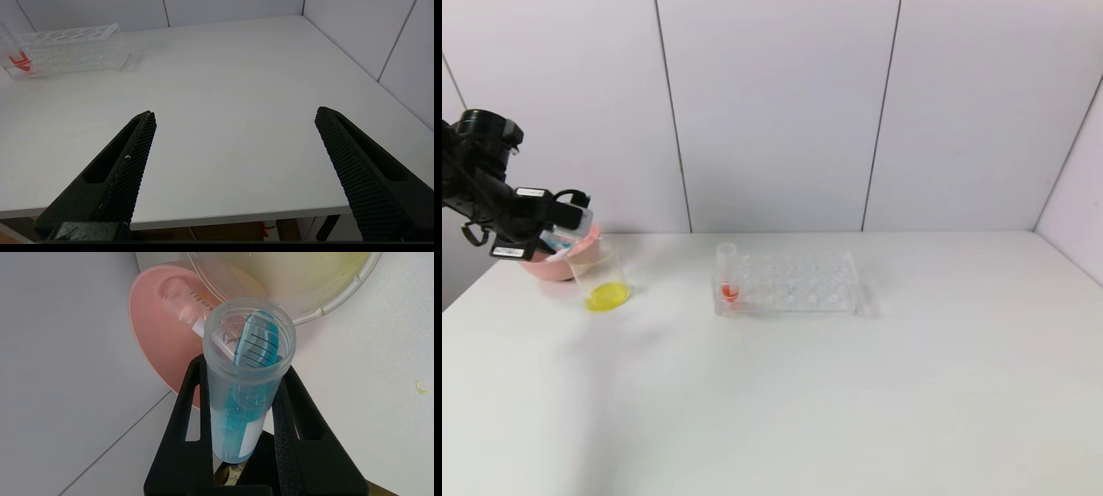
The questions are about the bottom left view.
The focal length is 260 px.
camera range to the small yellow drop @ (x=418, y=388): 20.2 centimeters.
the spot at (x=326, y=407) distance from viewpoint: 27.4 centimeters.
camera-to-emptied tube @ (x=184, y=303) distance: 23.6 centimeters.
